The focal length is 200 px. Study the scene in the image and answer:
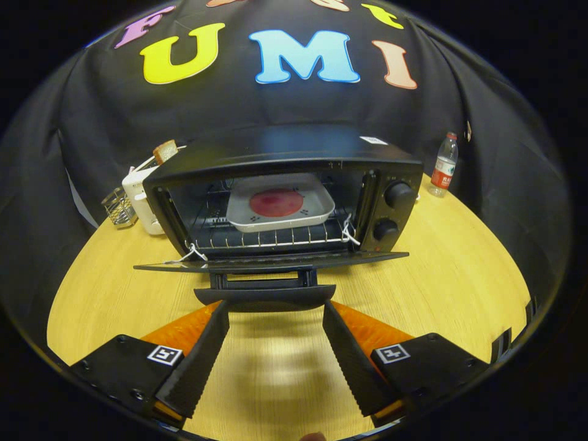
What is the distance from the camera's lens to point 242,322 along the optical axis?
0.22m

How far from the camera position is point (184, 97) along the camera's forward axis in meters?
0.48

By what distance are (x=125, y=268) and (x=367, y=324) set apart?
16.27 inches

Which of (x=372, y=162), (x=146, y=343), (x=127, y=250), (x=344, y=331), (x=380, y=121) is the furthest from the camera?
(x=380, y=121)

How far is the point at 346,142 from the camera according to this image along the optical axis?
234mm

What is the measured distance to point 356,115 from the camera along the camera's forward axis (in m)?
0.61

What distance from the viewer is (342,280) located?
0.28 meters

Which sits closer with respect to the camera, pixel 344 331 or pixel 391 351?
pixel 391 351

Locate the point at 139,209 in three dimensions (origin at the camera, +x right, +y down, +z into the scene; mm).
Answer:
(-296, -29, 305)

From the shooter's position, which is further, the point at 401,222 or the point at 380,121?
the point at 380,121

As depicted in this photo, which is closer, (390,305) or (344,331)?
(344,331)

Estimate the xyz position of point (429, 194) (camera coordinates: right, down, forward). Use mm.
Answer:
(384, -88, 470)

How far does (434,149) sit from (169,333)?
3.530 ft

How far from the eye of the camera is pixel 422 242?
1.083 ft

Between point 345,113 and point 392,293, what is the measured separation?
0.66m

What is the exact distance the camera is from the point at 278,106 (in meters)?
0.57

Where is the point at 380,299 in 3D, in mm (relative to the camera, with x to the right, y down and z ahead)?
(125, 126, 247)

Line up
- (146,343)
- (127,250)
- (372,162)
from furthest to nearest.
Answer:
(127,250) → (372,162) → (146,343)

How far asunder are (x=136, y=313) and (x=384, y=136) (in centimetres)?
93.7

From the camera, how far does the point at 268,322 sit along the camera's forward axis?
22.3cm

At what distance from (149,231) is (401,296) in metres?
0.48

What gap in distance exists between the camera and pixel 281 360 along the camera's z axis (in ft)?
0.59

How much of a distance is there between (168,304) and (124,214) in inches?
13.51
